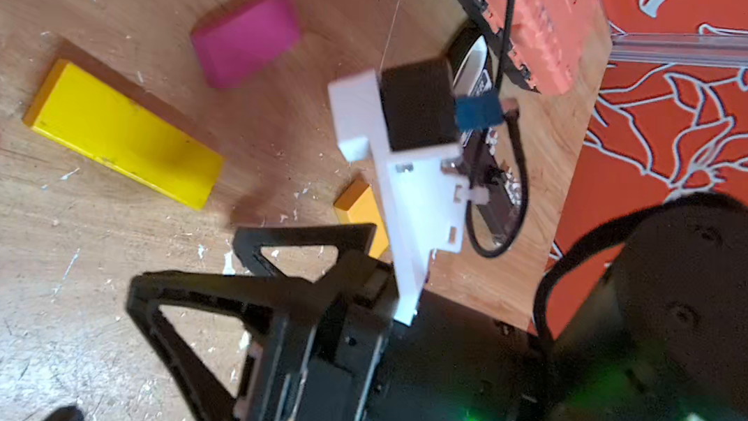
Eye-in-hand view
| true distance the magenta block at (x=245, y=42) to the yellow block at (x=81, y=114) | 90 mm |
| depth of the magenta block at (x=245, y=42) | 249 mm |
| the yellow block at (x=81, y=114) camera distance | 198 mm |
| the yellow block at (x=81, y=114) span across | 29 mm |
